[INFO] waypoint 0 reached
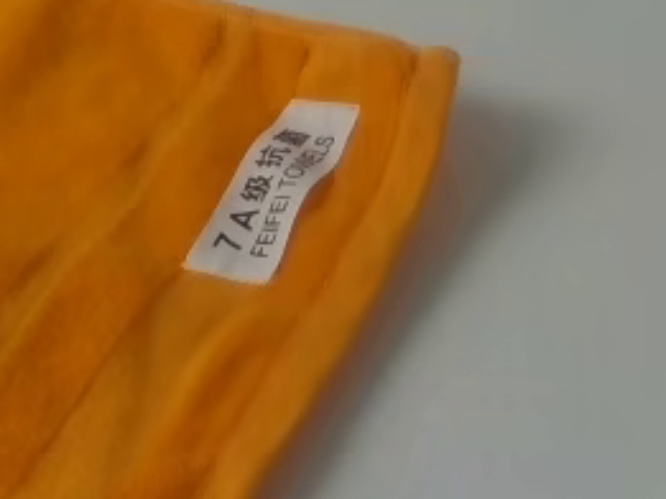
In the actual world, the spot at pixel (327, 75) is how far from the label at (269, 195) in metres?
0.054m
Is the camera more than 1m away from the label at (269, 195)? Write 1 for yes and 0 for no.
0
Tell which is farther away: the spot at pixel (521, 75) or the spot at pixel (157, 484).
The spot at pixel (521, 75)
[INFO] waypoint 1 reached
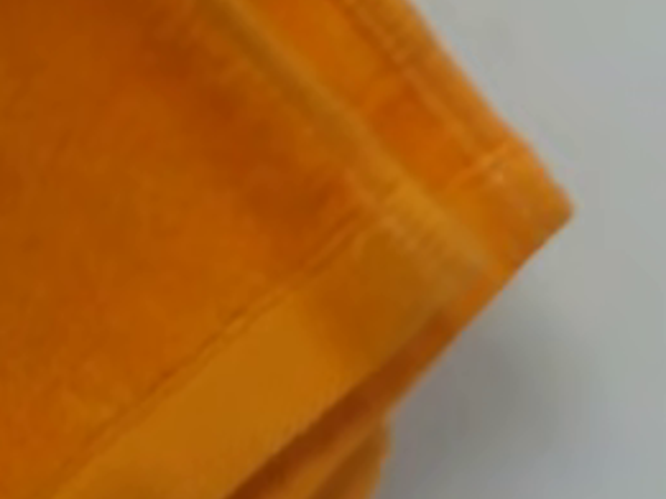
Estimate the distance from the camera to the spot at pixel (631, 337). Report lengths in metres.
0.324m
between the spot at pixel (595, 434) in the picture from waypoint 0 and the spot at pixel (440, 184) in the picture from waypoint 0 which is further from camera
The spot at pixel (440, 184) in the picture from waypoint 0
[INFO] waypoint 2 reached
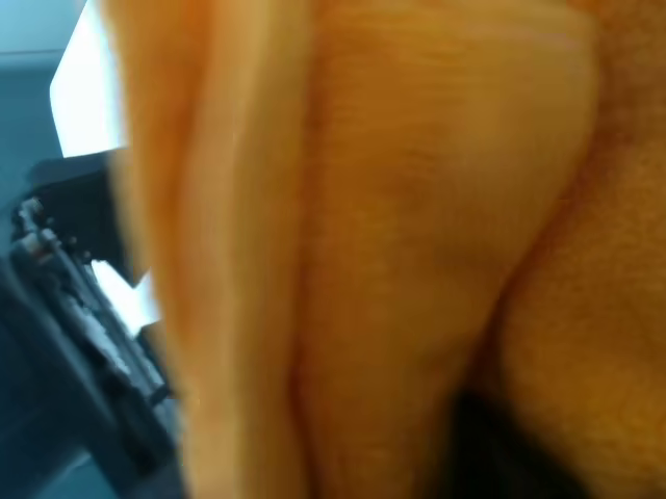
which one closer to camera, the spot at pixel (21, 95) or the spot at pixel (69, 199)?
The spot at pixel (69, 199)
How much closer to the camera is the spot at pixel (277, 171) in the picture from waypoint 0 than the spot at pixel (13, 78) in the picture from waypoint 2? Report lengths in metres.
0.201m
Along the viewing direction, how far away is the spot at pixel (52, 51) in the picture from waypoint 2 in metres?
0.665m
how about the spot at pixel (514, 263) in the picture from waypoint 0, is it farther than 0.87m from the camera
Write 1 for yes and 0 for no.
0
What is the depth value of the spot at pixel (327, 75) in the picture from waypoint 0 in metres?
0.509m
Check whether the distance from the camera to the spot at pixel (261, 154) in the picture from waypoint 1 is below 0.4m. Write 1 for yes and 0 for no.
1
